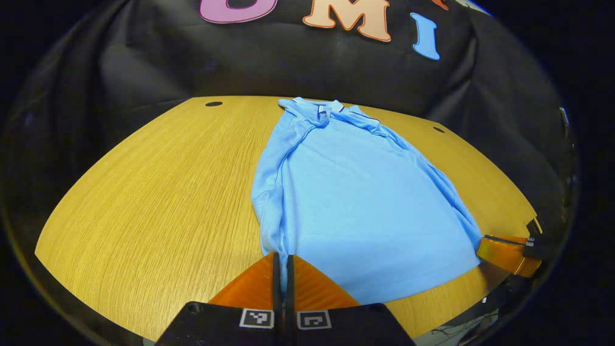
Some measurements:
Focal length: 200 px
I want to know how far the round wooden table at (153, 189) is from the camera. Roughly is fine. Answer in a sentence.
It's about 185 mm away.
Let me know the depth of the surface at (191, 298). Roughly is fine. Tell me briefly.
99 mm from the camera.
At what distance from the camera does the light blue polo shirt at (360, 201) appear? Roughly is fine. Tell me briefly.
Looks like 223 mm.
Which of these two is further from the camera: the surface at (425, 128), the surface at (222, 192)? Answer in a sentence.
The surface at (425, 128) is more distant.
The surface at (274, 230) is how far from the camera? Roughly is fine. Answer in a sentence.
That's 165 mm.
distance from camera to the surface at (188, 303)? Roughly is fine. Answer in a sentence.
The depth is 58 mm.
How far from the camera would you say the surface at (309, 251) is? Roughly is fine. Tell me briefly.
Depth: 158 mm.
